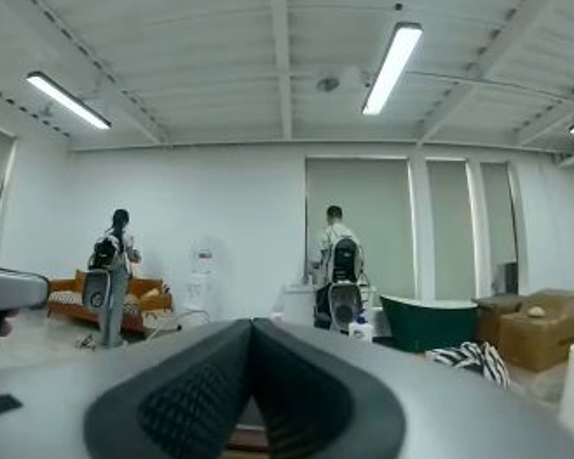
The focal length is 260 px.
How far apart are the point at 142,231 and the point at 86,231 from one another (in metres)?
1.01

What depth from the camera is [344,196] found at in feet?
11.55

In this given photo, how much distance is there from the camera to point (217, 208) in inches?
135.04

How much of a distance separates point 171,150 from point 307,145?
1994 mm

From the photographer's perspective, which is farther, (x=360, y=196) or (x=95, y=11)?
(x=360, y=196)

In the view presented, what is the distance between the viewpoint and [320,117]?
3.12 m

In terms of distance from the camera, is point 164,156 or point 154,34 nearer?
point 154,34

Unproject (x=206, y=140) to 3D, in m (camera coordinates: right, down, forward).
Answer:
(-1.101, -1.220, 3.375)

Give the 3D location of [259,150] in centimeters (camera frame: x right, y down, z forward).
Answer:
(-38.0, -108.8, 352.3)

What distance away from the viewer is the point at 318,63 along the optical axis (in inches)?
82.42

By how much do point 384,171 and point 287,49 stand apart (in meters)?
2.34

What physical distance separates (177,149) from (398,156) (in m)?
3.21

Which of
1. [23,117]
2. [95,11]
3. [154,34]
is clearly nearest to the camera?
[95,11]

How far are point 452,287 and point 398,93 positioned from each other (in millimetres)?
2611

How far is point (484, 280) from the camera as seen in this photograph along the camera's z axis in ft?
10.93

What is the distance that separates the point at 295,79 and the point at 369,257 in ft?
7.73

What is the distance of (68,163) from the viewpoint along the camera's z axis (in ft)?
11.43

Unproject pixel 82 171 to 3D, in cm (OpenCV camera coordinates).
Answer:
(-330.9, -86.4, 347.6)

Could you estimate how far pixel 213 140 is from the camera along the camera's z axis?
132.82 inches

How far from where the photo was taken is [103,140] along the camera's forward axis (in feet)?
11.14

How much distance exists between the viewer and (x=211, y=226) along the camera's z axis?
3402 millimetres

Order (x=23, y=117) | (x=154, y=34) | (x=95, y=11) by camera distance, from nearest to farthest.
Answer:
(x=95, y=11)
(x=154, y=34)
(x=23, y=117)
